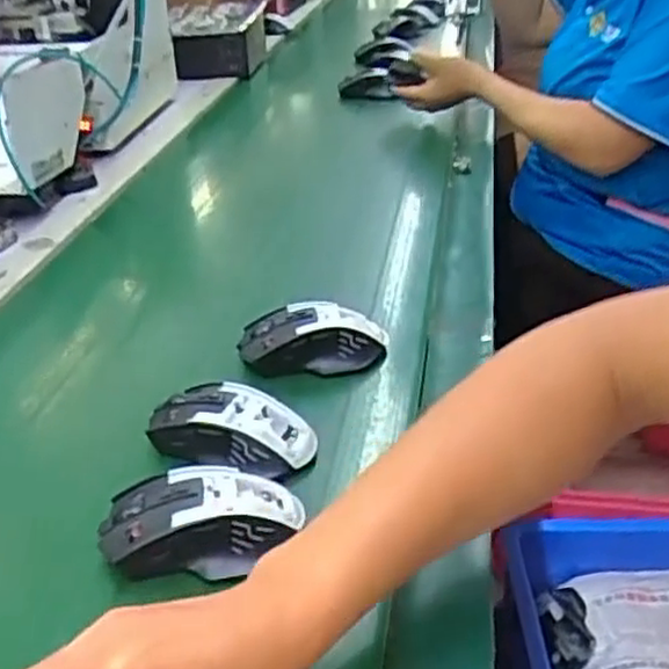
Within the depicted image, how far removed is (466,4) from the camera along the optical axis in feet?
3.778

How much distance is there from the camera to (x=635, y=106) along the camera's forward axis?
3.209 feet

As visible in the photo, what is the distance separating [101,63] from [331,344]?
0.640 m

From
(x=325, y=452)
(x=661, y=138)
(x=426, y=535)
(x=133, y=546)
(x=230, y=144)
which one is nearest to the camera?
(x=426, y=535)

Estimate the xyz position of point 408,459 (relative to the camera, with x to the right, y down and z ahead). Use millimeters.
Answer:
(36, 61, 398)

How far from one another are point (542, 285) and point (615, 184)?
17.5cm

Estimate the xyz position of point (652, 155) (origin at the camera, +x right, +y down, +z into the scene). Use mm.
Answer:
(417, -234, 1084)

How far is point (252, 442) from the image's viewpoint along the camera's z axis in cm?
52.1

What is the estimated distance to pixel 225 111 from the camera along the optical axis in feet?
4.384

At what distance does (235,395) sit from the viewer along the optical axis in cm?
54.7

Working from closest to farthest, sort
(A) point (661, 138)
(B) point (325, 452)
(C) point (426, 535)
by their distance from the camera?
(C) point (426, 535) → (B) point (325, 452) → (A) point (661, 138)

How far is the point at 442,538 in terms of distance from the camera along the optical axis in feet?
1.282

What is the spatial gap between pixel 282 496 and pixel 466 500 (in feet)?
0.457

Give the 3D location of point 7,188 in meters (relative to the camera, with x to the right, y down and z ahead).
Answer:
(-0.374, -0.167, 0.924)

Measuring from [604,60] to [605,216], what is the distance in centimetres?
20.3

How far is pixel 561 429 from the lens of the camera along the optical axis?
0.402m

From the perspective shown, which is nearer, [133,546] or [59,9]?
[133,546]

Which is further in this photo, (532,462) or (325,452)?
(325,452)

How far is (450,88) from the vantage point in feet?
3.692

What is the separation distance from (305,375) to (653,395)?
0.289m

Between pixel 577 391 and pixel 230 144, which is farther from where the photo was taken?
pixel 230 144

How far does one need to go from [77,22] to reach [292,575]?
912 mm

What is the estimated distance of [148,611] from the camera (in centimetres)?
34.6
